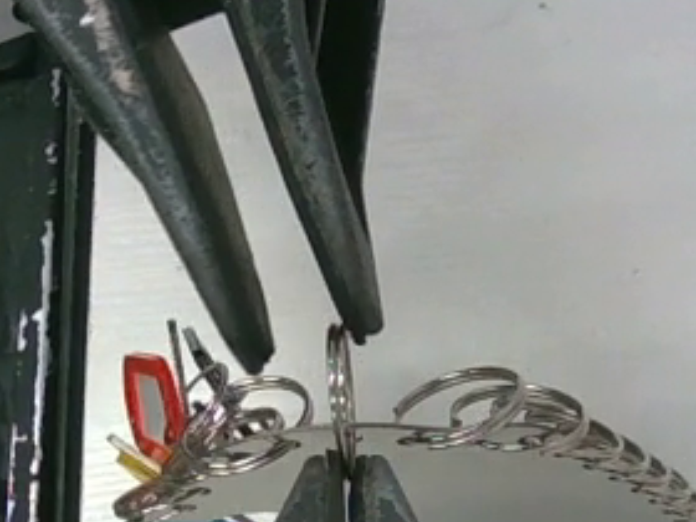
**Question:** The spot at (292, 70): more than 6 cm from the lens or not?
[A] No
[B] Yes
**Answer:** [B] Yes

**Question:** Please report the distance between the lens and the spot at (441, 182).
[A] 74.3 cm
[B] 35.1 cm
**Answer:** [B] 35.1 cm

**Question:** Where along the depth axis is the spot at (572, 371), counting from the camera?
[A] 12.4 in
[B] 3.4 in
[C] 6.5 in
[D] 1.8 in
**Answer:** [A] 12.4 in

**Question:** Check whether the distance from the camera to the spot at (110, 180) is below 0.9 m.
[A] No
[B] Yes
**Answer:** [B] Yes

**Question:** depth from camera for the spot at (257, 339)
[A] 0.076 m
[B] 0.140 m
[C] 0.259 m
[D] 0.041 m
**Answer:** [B] 0.140 m

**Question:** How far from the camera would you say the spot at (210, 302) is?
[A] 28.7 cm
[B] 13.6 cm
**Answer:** [B] 13.6 cm

